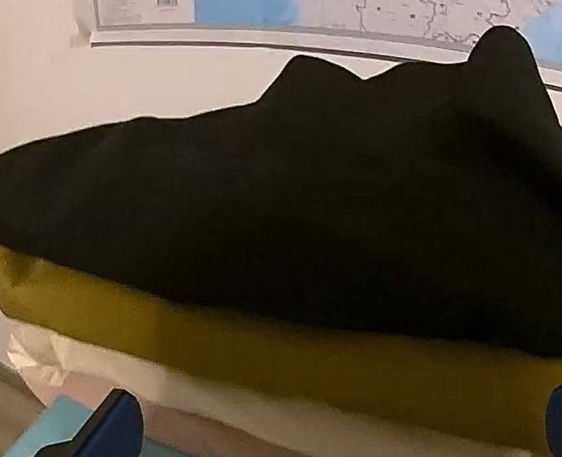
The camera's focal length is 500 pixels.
Operator: The spot at <138, 386> is how far from the spot at <35, 362>? In cm, please. Format: JSON
Robot: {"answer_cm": 15.3}
Operator: How far is the spot at <520, 25> from where the picture was taken? In cm, please. Format: JSON
Robot: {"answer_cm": 31.5}
Operator: How much further from the lens than the spot at <138, 386> is the spot at <535, 12>? In cm, please. Format: JSON
Robot: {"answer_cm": 6.9}
Operator: Which sits in front relative to the camera, the spot at <35, 362> or the spot at <455, 138>? Format: JSON
Robot: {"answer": "spot at <455, 138>"}
Operator: Quick check: how far is the spot at <177, 212> from the spot at <535, 12>? In cm, please. Format: JSON
Robot: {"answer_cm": 28.5}
Operator: Give me the direct distance from the spot at <455, 138> to the spot at <520, 25>. In cm, please. Format: JSON
Robot: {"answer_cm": 17.8}
Operator: which is deeper the spot at <323, 381> or the spot at <177, 212>
Format: JSON
Robot: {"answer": "spot at <177, 212>"}
